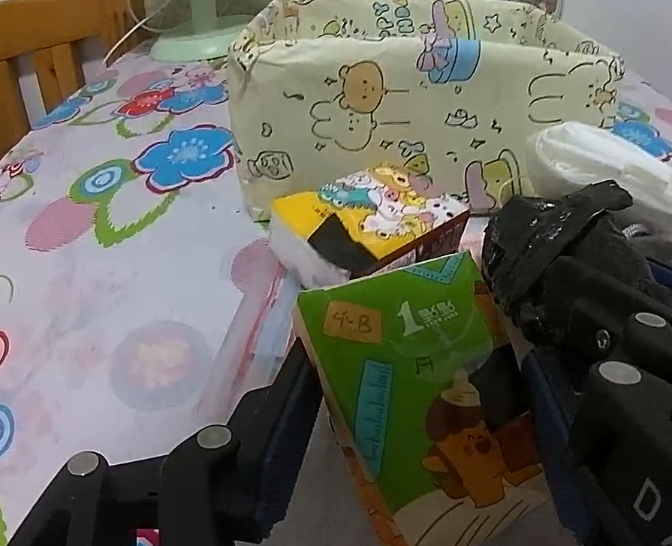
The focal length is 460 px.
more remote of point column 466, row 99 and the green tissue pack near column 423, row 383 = point column 466, row 99
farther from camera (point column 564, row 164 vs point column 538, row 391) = point column 564, row 164
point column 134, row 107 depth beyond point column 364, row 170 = 7.8 inches
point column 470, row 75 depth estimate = 7.4 inches
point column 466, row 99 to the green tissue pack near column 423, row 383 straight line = 5.8 inches
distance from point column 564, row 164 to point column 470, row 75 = 2.5 inches
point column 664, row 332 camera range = 2.7 inches
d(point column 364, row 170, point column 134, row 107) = 12.2 inches
